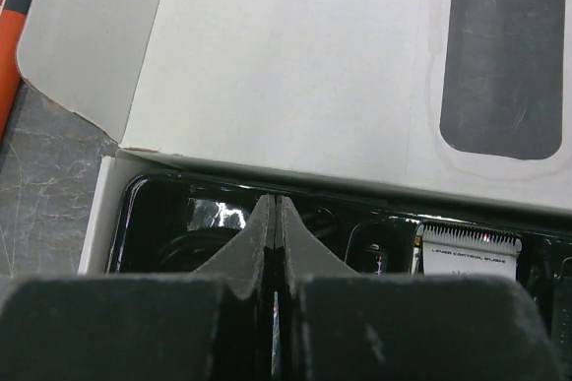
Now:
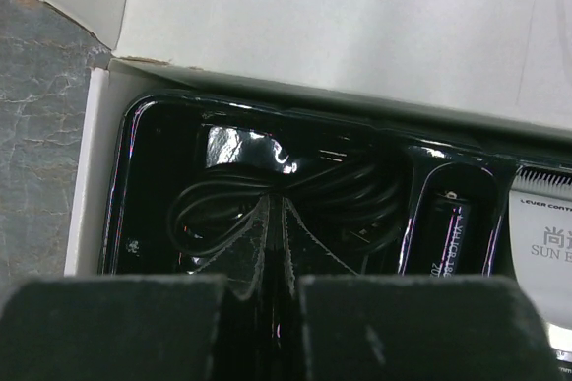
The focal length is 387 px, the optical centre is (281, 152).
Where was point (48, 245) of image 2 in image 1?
hidden
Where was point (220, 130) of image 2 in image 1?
[201, 203]
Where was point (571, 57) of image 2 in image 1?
[439, 140]
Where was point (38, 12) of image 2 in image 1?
[65, 114]
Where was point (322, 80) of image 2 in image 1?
[268, 161]
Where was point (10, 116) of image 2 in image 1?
[33, 196]
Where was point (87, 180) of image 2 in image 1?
[93, 241]
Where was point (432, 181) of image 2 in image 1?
[356, 235]
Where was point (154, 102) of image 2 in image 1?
[147, 180]
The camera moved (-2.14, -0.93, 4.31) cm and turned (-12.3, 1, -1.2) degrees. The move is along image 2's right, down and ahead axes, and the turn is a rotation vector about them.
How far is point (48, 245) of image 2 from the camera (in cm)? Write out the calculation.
Same point in image 1: hidden, so can't triangulate
Depth ≈ 21.4 cm
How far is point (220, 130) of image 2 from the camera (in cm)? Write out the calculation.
Same point in image 1: (201, 203)
Lens distortion: small
With the camera's turn undone = (201, 203) rotated by (12.3, -1, 1.2) degrees = (194, 118)
Parallax in x = 194 - 220 = -26 px
Pixels from centre = 194 - 281 = -87 px
Depth = (focal length * move right - pixels from centre * move ahead) / parallax = (387 * (-2.14) - (-87) * 4.31) / (-26) = (-828.18 - (-374.97)) / (-26) = -453.21 / (-26) = 17.4 cm
